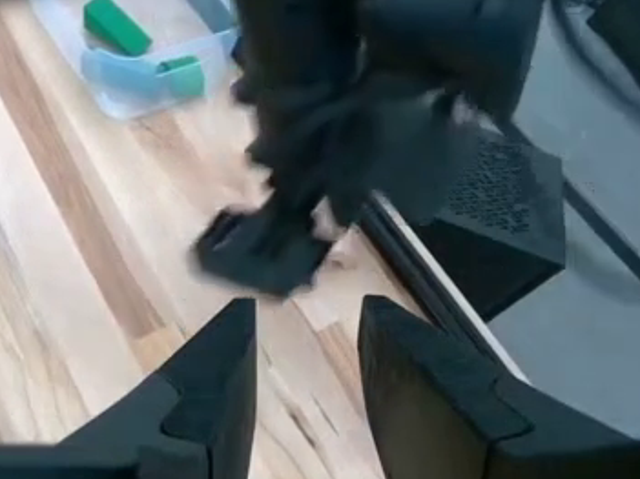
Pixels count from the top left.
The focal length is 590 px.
**Question:** What's the depth of the spot at column 314, row 166 in this frame?
**Answer:** Estimated at 293 millimeters.

**Question:** Compare the spot at column 115, row 119 with the spot at column 602, row 365: which one is closer to the camera?
**Answer:** That's the spot at column 115, row 119.

**Question:** Need depth of the spot at column 422, row 361 from the camera.
**Answer:** Around 80 millimeters.

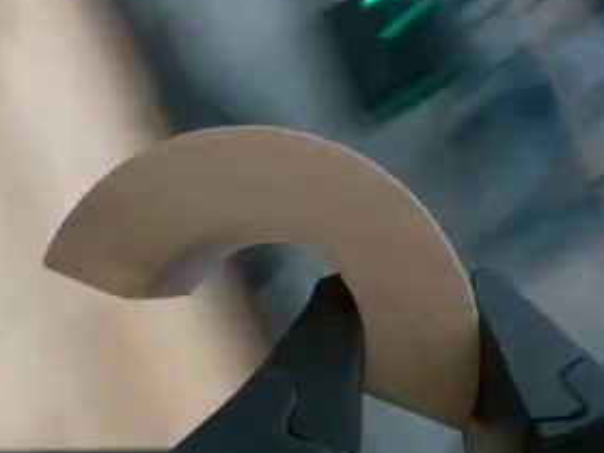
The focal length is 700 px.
**Question:** What's the depth of the spot at column 510, row 126 in this frame?
**Answer:** Estimated at 2012 millimeters.

**Question:** Compare the spot at column 514, row 100 with the spot at column 184, row 322: which one is closer to the camera?
**Answer:** That's the spot at column 184, row 322.

**Question:** Need depth of the spot at column 361, row 20 from the camera.
**Answer:** Around 2139 millimeters.

